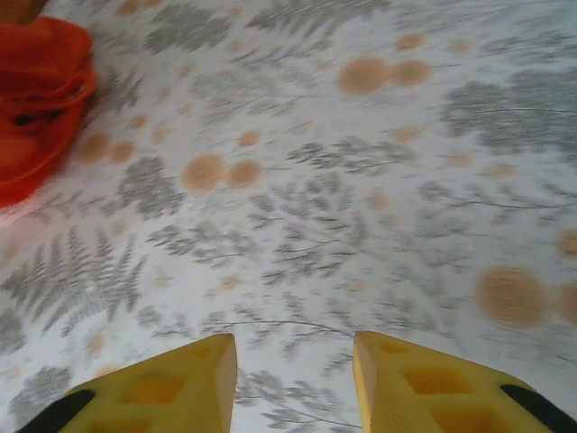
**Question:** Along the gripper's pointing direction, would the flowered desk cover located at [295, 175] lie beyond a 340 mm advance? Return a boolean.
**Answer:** false

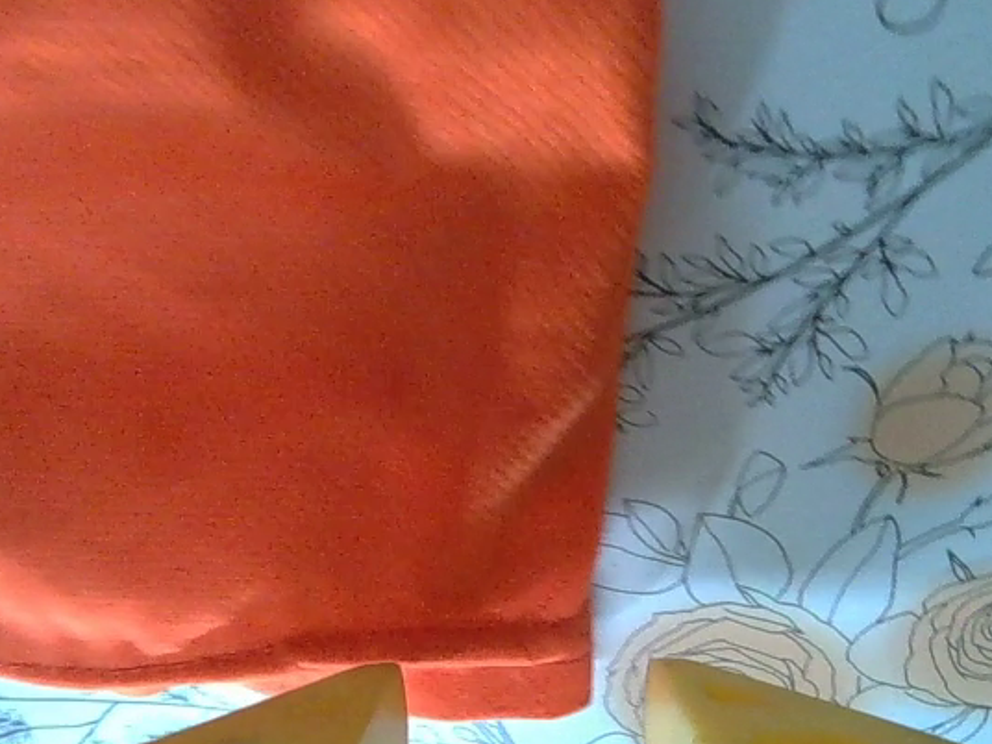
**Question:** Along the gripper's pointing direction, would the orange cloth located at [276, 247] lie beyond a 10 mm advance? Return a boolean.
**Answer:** true

